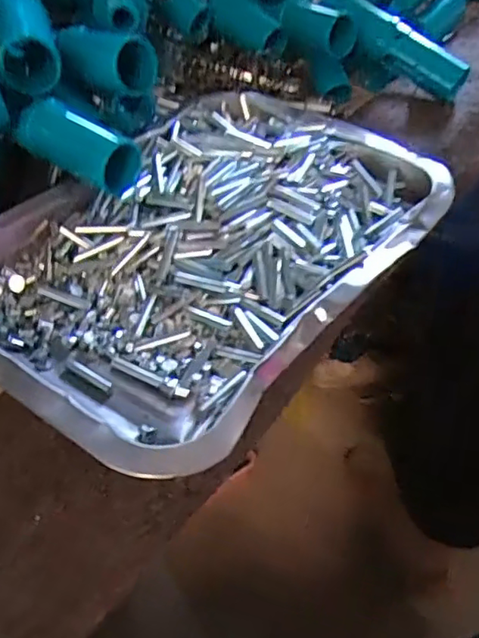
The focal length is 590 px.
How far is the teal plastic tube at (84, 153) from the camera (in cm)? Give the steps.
Opposite edges: (20, 114), (138, 177)
True span ≈ 7.1 cm
Span in pixels = √((138 - 20)² + (177 - 114)²) = 134 px
Distance from the camera = focal length · true span / span in pixels = 590 · 7.1 / 134 = 31.3 cm
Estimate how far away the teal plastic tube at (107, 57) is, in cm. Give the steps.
Opposite edges: (57, 48), (157, 63)
True span ≈ 5.8 cm
Span in pixels = √((157 - 57)² + (63 - 48)²) = 101 px
Distance from the camera = focal length · true span / span in pixels = 590 · 5.8 / 101 = 33.9 cm
